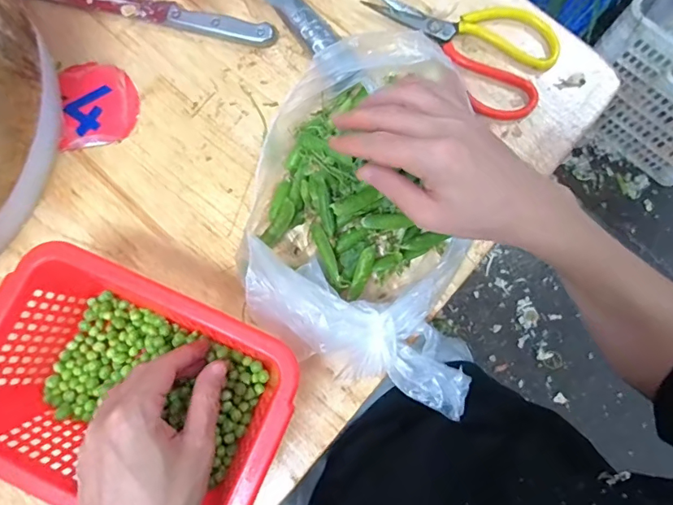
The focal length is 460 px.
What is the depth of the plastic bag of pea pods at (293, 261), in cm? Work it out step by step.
Edges: (359, 34), (359, 380)
Real size ≈ 29.7 cm
Size in the image = 380 - 34 = 346 px
Distance from the camera = focal length * real size / size in the image = 460 * 29.7 / 346 = 39.5 cm
